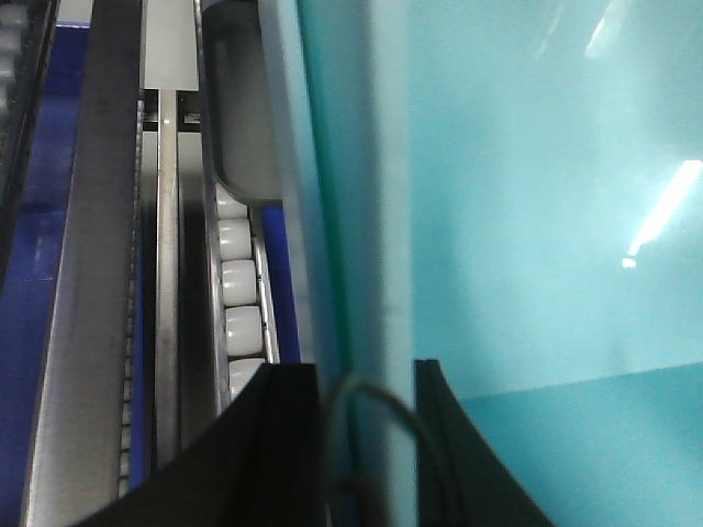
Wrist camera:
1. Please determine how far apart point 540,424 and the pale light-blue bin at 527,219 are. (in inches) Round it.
3 inches.
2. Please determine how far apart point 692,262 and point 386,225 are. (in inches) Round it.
8 inches.
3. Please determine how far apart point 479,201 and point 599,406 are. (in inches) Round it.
4 inches.
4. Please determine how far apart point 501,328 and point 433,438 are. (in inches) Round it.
5 inches.
